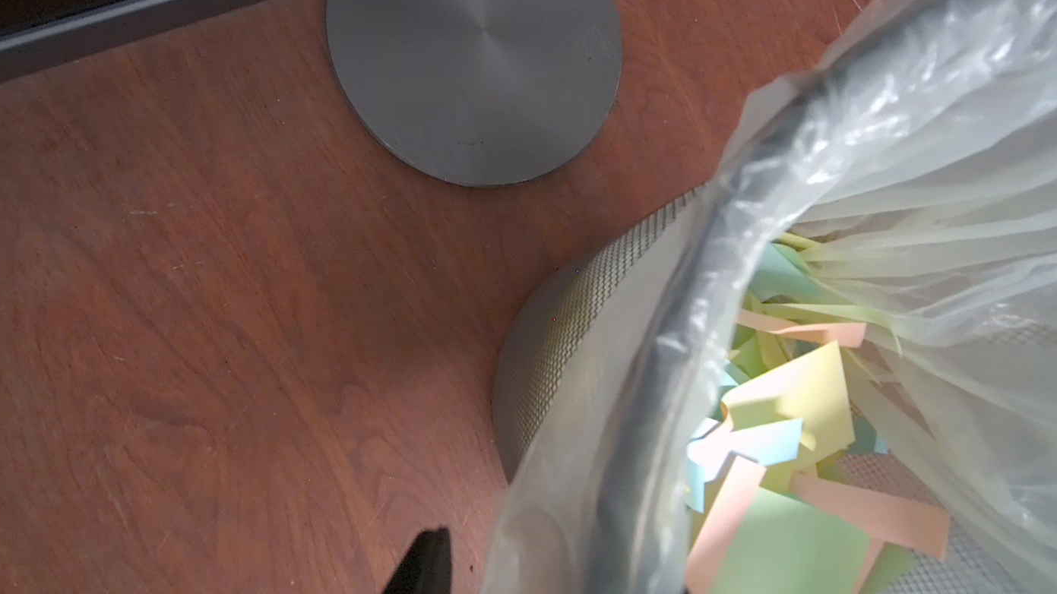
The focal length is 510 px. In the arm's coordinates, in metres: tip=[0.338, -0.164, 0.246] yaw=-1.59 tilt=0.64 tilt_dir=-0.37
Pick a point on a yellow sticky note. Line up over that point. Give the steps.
Yellow sticky note: at (802, 388)
Going straight down, the gripper lands at: (540, 535)
Gap right in the image ~ 0.129 m
Gap up in the image ~ 0.010 m
Image right, in the arm's axes = (cos(yaw), sin(yaw)) = (cos(-1.59), sin(-1.59)) = (-0.019, -1.000)
Image up, in the arm's axes = (-sin(yaw), cos(yaw)) = (1.000, -0.019)
Move = gap right * image right + gap up * image up = 0.129 * (-0.019, -1.000) + 0.010 * (1.000, -0.019) = (0.008, -0.129) m
Goal = tip + move = (0.338, -0.164) + (0.008, -0.129) = (0.346, -0.293) m
Length of the move = sqrt(0.008**2 + (-0.129)**2) = 0.129 m
Lined up already (within 0.02 m)? 0.129 >= 0.02, so no
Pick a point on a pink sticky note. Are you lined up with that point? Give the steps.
Pink sticky note: at (874, 512)
Going straight down, the gripper lands at: (540, 535)
Gap right in the image ~ 0.163 m
Gap up in the image ~ -0.038 m (as if seen from straight overhead; perspective puts the point's pixel above the landing spot)
Image right, in the arm's axes = (cos(yaw), sin(yaw)) = (cos(-1.59), sin(-1.59)) = (-0.019, -1.000)
Image up, in the arm's axes = (-sin(yaw), cos(yaw)) = (1.000, -0.019)
Move = gap right * image right + gap up * image up = 0.163 * (-0.019, -1.000) + (-0.038) * (1.000, -0.019) = (-0.041, -0.162) m
Goal = tip + move = (0.338, -0.164) + (-0.041, -0.162) = (0.297, -0.326) m
Length of the move = sqrt((-0.041)**2 + (-0.162)**2) = 0.167 m
Lined up (within 0.02 m)? 0.167 >= 0.02, so no
